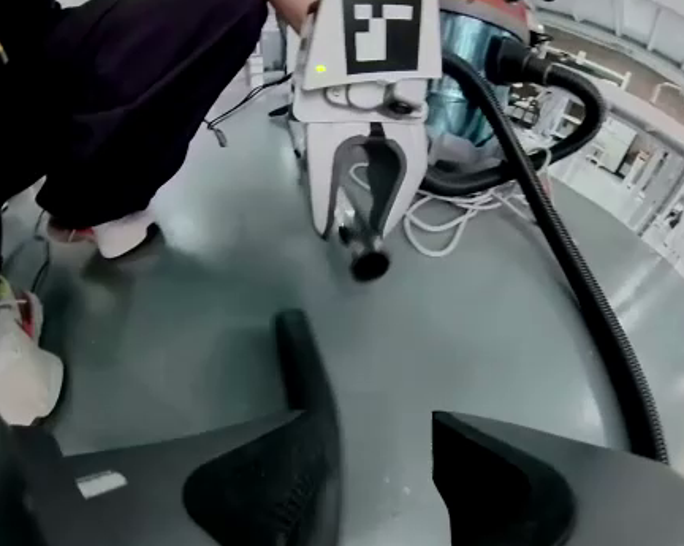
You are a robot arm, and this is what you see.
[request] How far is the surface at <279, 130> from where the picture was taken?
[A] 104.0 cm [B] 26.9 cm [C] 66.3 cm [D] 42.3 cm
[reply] [C] 66.3 cm
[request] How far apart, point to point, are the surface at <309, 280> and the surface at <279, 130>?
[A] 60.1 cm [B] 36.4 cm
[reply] [A] 60.1 cm
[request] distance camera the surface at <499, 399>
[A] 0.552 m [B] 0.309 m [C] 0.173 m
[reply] [C] 0.173 m
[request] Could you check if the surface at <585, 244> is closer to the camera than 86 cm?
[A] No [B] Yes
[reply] [B] Yes
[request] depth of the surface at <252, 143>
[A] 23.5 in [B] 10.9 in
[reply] [A] 23.5 in
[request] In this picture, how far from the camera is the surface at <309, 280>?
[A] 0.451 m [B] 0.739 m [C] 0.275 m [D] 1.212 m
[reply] [C] 0.275 m
